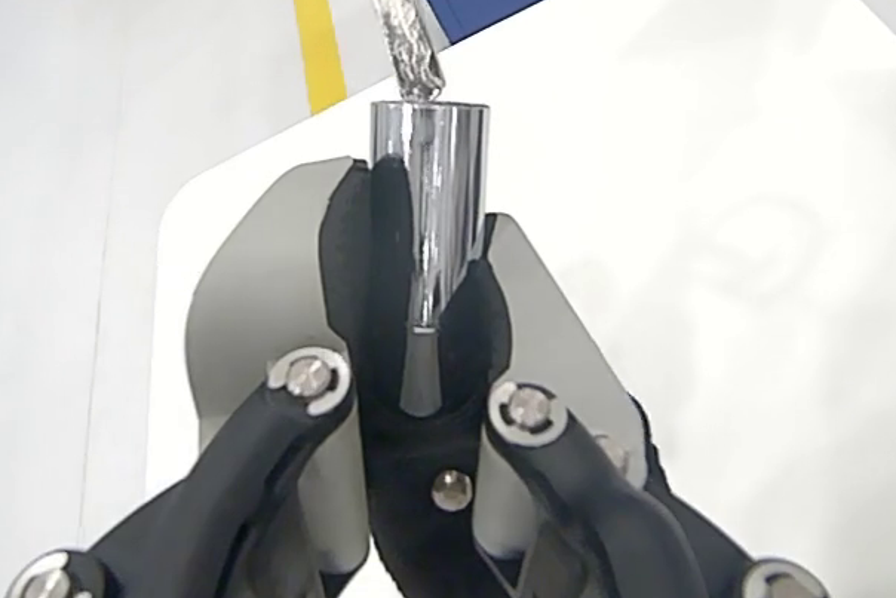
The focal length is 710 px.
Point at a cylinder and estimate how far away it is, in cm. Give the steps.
Pixel: (439, 144)
Endpoints: (429, 103), (429, 413)
Span in the image = 413 - 103 = 310 px
Actual span ~ 4.7 cm
Depth = focal length * actual span / span in the image = 710 * 4.7 / 310 = 10.8 cm
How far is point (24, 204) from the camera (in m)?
1.993
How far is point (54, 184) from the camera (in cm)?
198.1
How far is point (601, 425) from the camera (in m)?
0.089
